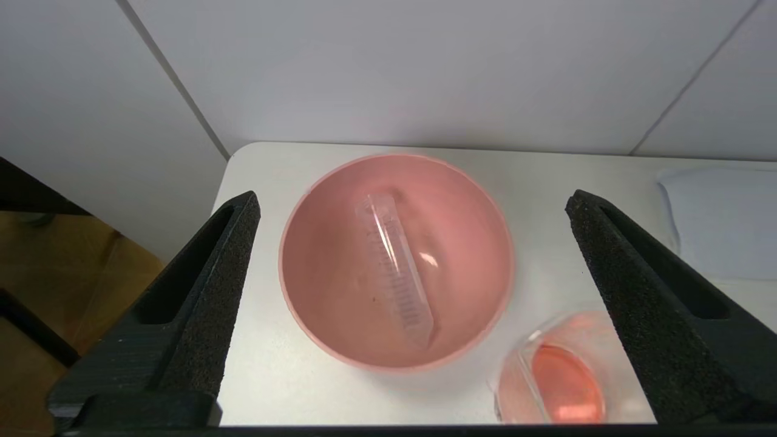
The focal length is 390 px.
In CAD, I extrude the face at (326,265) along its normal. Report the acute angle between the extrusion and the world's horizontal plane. 31 degrees
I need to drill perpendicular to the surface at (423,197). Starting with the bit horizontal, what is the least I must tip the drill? 32 degrees
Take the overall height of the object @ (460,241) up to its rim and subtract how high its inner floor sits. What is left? 66 mm
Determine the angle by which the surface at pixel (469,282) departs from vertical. 30 degrees
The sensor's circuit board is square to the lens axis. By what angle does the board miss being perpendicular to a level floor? 64 degrees
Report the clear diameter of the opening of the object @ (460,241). 141 mm
